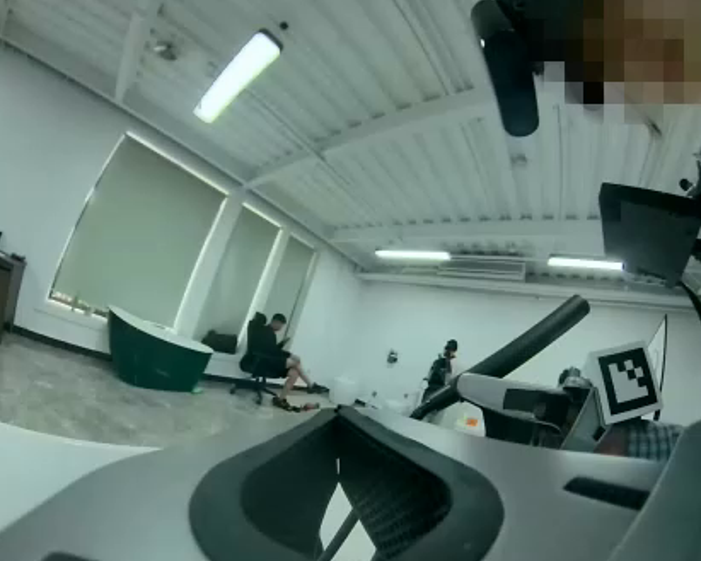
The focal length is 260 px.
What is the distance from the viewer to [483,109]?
1.476m

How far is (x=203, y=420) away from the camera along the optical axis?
2.064m

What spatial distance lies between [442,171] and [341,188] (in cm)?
133.4

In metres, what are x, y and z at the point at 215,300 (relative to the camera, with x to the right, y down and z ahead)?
(-1.940, 0.300, 3.399)

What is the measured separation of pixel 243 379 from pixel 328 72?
13.382ft

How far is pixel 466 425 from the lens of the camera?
302.7cm

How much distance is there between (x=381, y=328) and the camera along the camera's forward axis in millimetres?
5017

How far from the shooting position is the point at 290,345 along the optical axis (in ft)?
14.003

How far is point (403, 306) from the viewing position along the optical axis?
4.916 m

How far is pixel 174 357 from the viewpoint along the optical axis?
7.647 feet

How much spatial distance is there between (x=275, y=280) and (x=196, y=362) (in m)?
1.889

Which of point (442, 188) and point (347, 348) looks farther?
point (347, 348)

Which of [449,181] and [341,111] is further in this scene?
[449,181]

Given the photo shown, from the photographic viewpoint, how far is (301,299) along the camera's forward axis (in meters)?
4.467

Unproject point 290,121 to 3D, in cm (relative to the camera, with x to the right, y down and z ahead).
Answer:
(-58.6, -162.5, 232.1)

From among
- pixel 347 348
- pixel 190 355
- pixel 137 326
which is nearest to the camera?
pixel 137 326

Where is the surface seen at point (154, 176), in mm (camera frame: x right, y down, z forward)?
(-2524, -1368, 2652)

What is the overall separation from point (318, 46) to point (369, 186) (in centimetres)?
179.6

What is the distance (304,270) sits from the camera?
4545mm

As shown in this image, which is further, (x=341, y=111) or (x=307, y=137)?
(x=307, y=137)

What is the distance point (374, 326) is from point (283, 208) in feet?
9.365

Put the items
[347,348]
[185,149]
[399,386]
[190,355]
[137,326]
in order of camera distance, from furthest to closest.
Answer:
[347,348] > [399,386] > [185,149] > [190,355] > [137,326]

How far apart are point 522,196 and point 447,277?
6.349 feet
